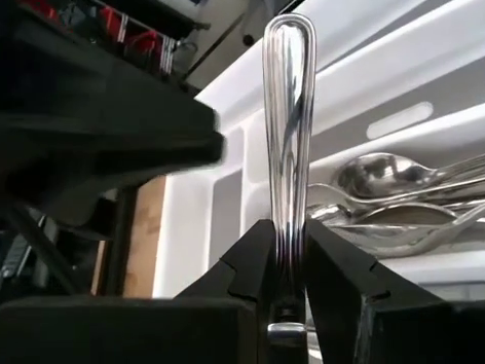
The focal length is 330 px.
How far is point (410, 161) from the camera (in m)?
0.164
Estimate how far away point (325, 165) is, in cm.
20.0
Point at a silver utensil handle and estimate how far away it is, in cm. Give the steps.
Pixel: (289, 38)
Edges: (289, 13), (289, 287)
Span in pixels = 287 − 13 = 274 px
True span ≈ 8.1 cm
Distance = focal length × true span ÷ span in pixels = 330 × 8.1 ÷ 274 = 9.8 cm
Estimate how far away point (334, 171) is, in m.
0.193
